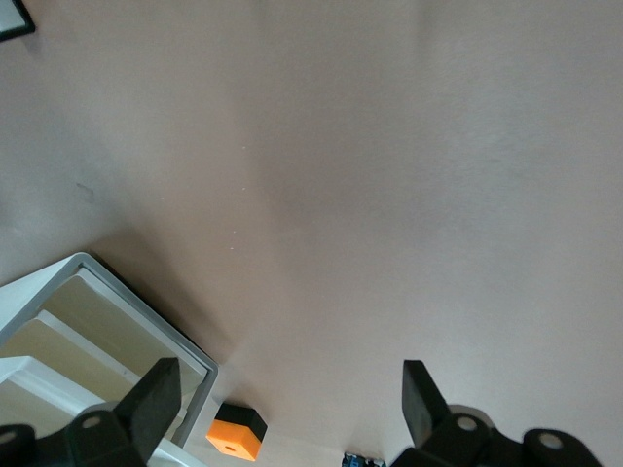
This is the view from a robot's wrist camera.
Between the drawer at (107, 321) and point (43, 299), what's closest to the camera?
=> point (43, 299)
what is distance of point (498, 342) to the camera
Use centimetres. Leave out the unit.
=> 37.1
What's the camera depth reading for point (82, 275)? Use centimetres. Leave out the unit.
=> 47.5
How far apart, point to point, are the drawer at (107, 321) and point (447, 335)? Use centimetres. Leave out the unit.
=> 44.5
